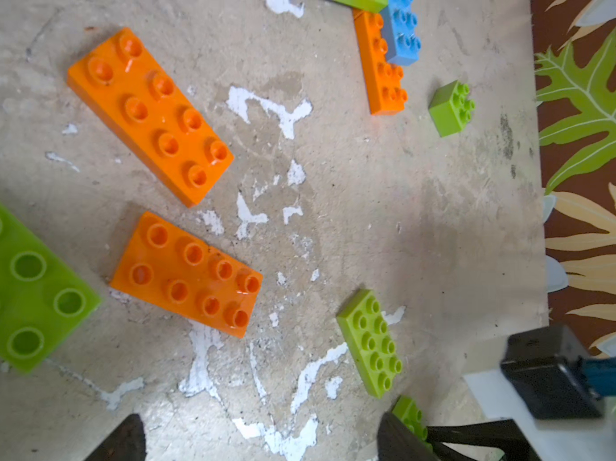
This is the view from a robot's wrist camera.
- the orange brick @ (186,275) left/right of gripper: Left
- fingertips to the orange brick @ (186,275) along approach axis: 51 mm
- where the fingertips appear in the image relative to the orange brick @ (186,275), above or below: Below
